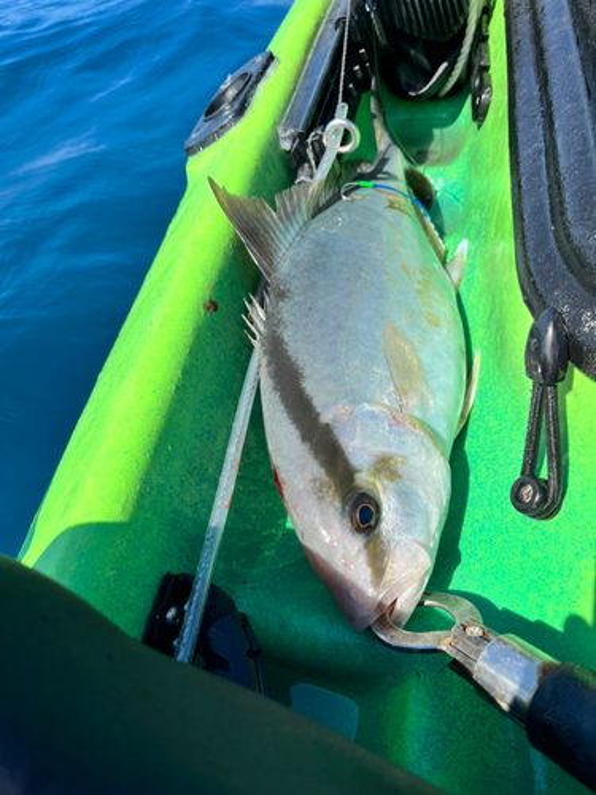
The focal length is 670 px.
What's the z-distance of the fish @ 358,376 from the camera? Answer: 28.3in
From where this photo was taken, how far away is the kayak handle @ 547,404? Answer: 24.9in
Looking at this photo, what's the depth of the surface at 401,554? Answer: 24.6in
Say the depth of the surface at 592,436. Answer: 24.8in
